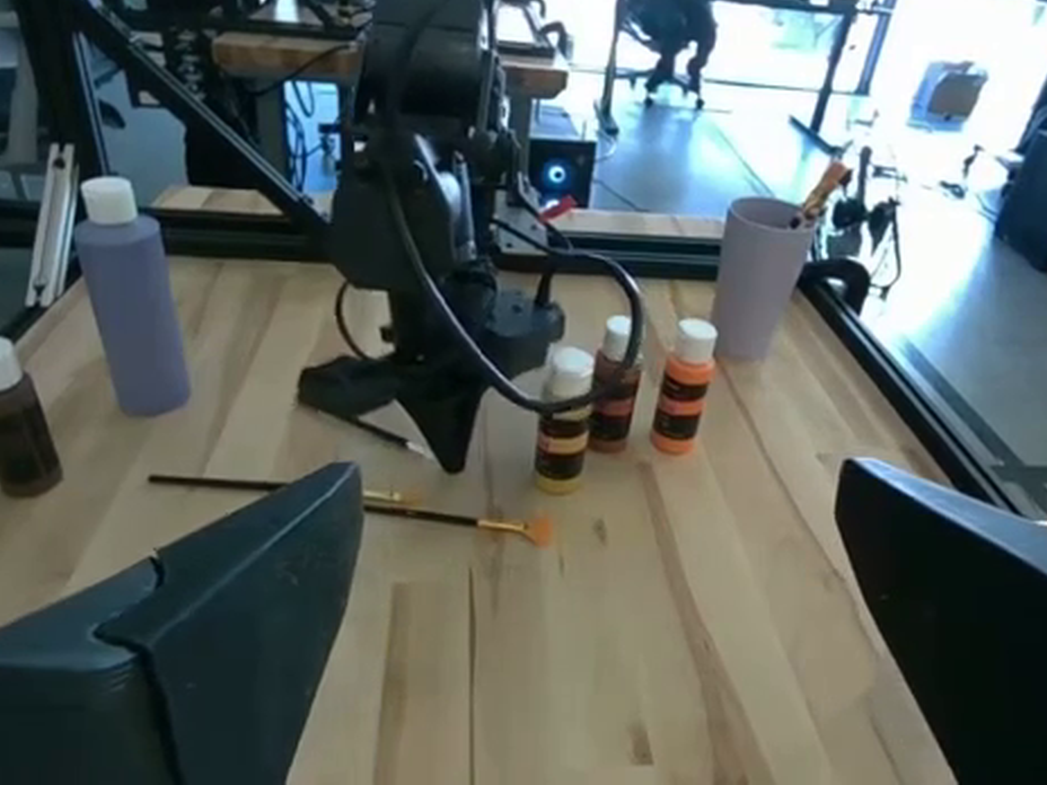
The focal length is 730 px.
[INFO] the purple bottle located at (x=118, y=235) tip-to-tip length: 7 inches
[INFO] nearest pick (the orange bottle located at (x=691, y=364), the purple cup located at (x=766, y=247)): the orange bottle
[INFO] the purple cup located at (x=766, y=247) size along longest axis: 6 inches
